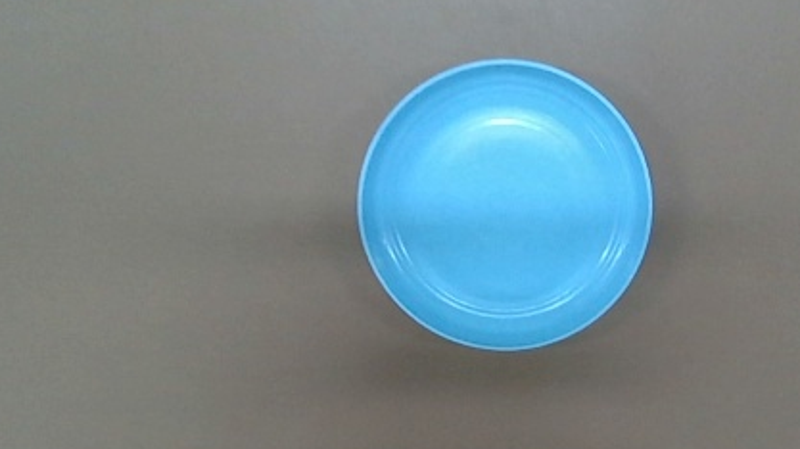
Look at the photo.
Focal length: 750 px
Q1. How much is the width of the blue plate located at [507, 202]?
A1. Maybe 19.8 centimeters.

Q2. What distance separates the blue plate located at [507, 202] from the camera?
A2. Maybe 51.4 centimeters.

